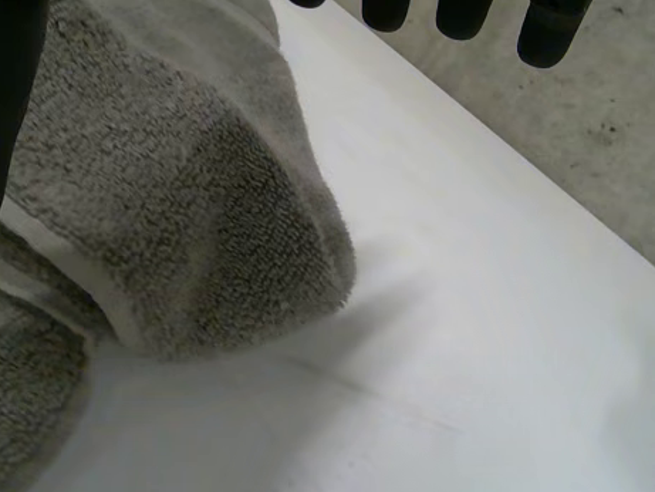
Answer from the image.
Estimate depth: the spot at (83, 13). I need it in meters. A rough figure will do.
It's about 0.19 meters away.
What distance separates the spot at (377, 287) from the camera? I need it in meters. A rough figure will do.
Approximately 0.27 meters.
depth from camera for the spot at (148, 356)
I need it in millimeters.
Depth: 170 millimeters.
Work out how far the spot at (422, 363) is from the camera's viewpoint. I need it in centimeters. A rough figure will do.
I'd estimate 25 centimeters.
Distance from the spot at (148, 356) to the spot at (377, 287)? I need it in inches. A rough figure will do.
Close to 5 inches.
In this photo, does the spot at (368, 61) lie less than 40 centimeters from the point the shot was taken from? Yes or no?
no
